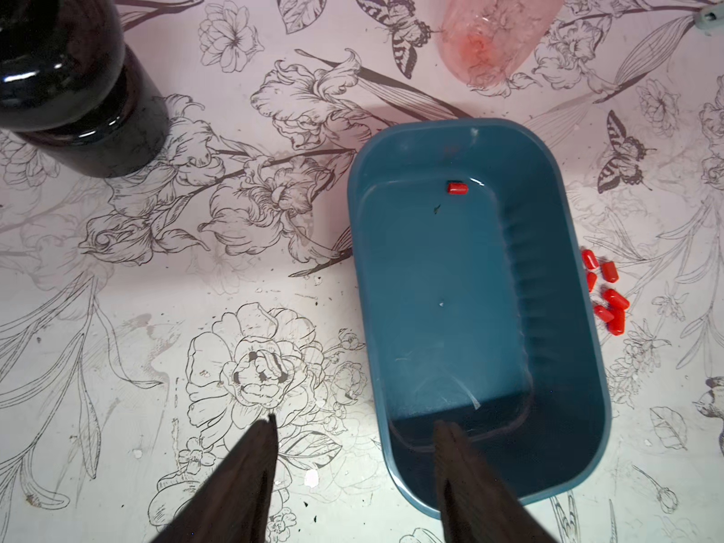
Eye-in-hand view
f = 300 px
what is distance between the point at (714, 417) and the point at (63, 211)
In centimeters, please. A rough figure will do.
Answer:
About 60 centimetres
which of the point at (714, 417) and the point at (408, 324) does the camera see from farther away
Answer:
The point at (714, 417)
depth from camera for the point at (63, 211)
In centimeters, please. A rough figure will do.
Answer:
About 22 centimetres
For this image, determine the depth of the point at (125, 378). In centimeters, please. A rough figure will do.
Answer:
About 22 centimetres
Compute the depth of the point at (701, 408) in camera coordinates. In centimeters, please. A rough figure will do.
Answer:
About 31 centimetres
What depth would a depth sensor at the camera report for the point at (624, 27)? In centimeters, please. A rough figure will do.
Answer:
About 34 centimetres
